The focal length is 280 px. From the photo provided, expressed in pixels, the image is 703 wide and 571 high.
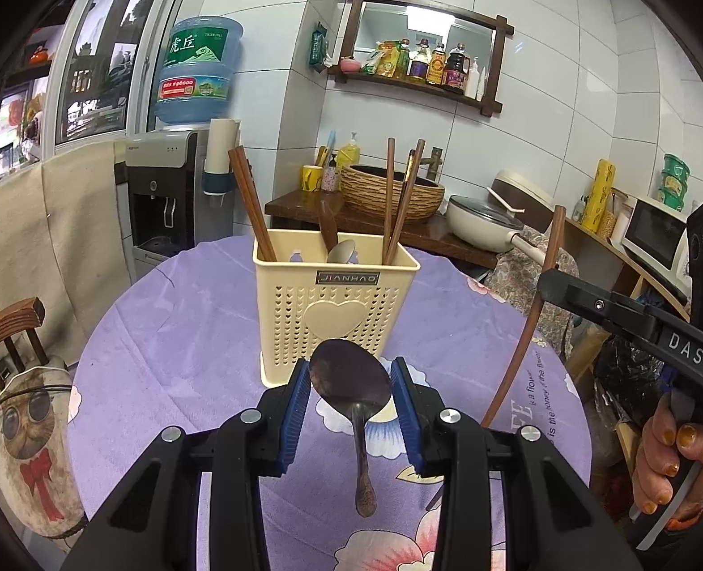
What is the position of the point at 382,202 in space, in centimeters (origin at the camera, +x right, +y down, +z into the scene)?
(9.6, -26.2, 83.1)

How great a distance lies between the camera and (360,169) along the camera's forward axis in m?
1.039

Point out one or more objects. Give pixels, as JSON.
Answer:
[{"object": "water dispenser", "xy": [163, 193]}]

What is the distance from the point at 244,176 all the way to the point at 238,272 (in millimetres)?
283

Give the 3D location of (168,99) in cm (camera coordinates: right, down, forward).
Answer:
(-55.1, -57.0, 54.7)

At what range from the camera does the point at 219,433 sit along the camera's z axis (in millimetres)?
65

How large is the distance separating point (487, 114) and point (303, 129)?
31.24 inches

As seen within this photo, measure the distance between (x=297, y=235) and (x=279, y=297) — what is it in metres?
0.073

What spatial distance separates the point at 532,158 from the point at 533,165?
0.035 m

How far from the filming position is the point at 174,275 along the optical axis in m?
0.399

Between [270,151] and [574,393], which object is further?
[270,151]

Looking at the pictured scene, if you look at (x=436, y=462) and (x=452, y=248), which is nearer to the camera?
(x=436, y=462)

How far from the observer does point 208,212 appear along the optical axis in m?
0.793

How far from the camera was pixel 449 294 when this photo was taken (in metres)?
0.502

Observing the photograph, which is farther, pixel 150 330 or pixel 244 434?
pixel 150 330

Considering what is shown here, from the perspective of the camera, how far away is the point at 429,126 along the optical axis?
3.391 feet

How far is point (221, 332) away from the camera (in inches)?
12.83

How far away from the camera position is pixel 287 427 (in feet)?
0.246
